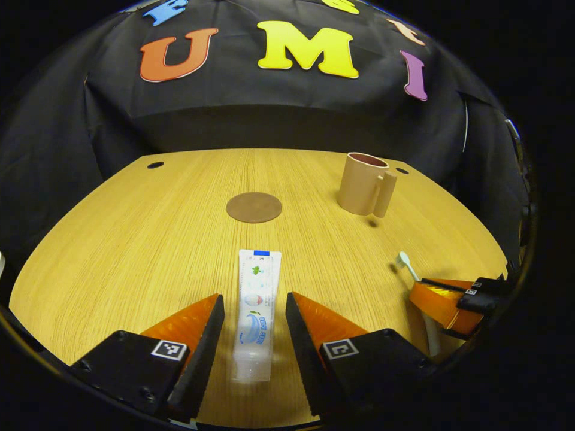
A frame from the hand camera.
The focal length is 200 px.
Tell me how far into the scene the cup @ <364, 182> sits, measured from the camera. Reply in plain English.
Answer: Measured from the camera, the cup @ <364, 182> is 280 mm away.
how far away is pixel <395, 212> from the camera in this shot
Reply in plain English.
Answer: From the lens, pixel <395, 212> is about 328 mm away.
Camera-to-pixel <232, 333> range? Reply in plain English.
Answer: The photo places pixel <232, 333> at a depth of 134 mm.
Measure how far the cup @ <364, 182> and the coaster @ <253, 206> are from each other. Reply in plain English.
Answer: The cup @ <364, 182> and the coaster @ <253, 206> are 181 mm apart.
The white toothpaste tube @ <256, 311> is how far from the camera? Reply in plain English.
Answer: The estimated depth of the white toothpaste tube @ <256, 311> from the camera is 136 mm.
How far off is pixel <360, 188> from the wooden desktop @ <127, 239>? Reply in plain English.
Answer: The direct distance between the wooden desktop @ <127, 239> and pixel <360, 188> works out to 362 mm.
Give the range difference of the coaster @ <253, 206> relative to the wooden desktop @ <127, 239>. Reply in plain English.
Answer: Along the viewing axis, the coaster @ <253, 206> lies beyond the wooden desktop @ <127, 239> by 100 mm.
